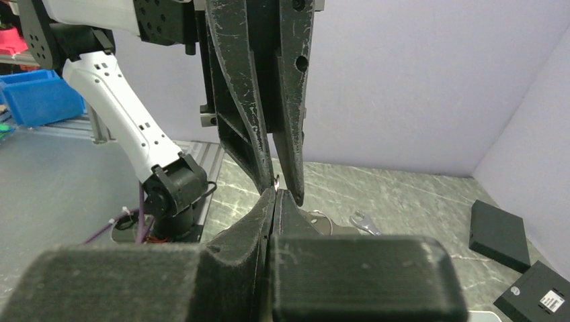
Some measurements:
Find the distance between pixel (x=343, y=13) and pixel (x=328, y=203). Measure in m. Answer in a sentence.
The direct distance between pixel (x=343, y=13) and pixel (x=328, y=203) works out to 0.398 m.

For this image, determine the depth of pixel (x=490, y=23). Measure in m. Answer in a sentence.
The distance from the camera to pixel (x=490, y=23) comes out to 0.613 m.

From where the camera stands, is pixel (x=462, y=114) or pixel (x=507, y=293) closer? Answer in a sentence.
Depth-wise, of pixel (x=462, y=114) and pixel (x=507, y=293), the nearer is pixel (x=507, y=293).

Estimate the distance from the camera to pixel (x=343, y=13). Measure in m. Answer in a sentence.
Judging by eye, pixel (x=343, y=13) is 0.588 m from the camera.

